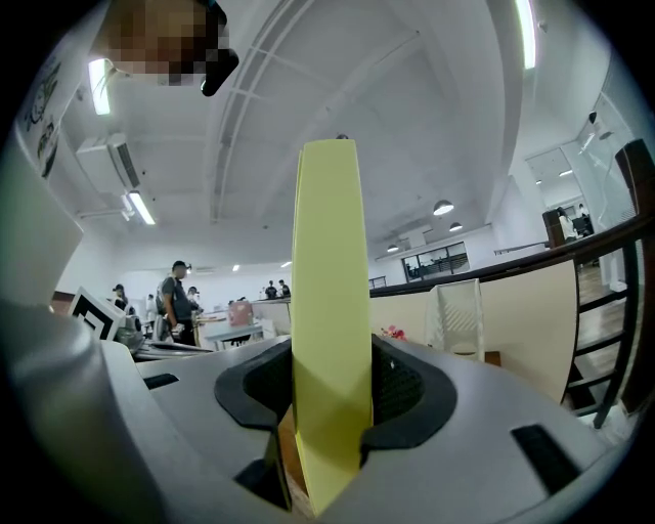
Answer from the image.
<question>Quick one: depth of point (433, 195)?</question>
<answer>3845 mm</answer>
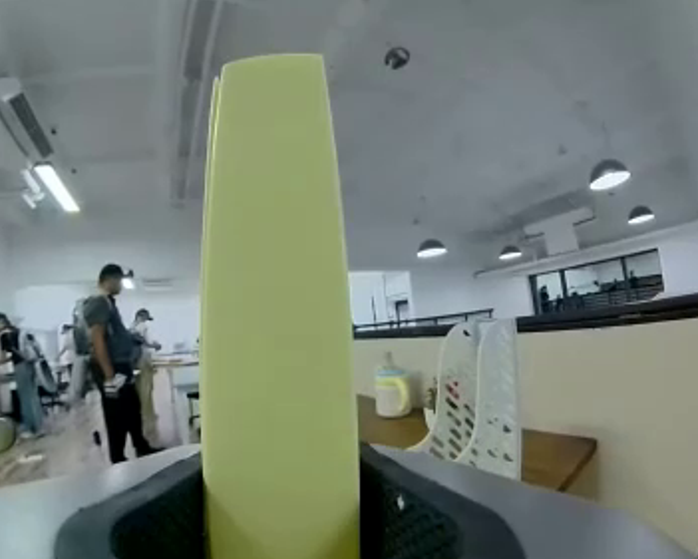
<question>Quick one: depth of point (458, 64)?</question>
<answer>2631 mm</answer>
